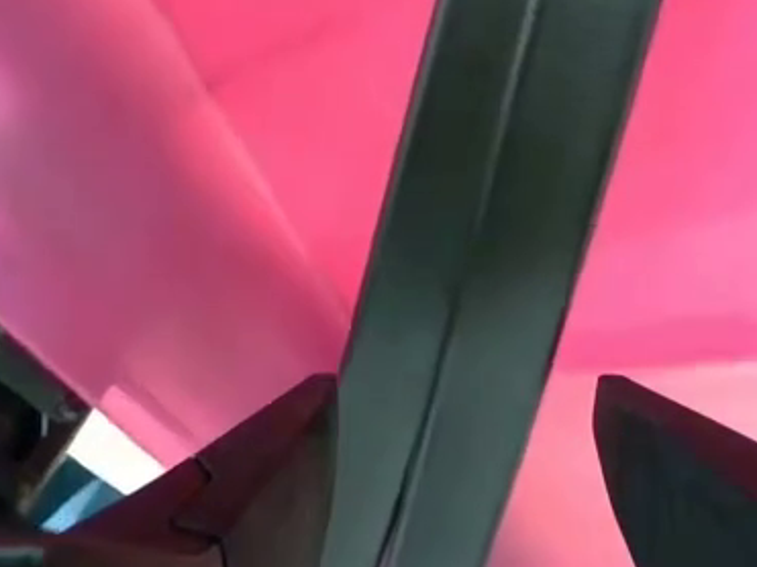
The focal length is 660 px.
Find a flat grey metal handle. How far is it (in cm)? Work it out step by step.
Location: (525, 158)
Opposite edges: (372, 249), (569, 301)
Apparent size = √((569 − 372)² + (301 − 249)²) = 204 px
Actual size ≈ 3.2 cm
Depth = focal length × actual size ÷ apparent size = 660 × 3.2 ÷ 204 = 10.4 cm
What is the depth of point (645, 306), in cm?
17.1
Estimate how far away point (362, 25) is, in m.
0.133
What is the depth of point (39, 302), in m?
0.127
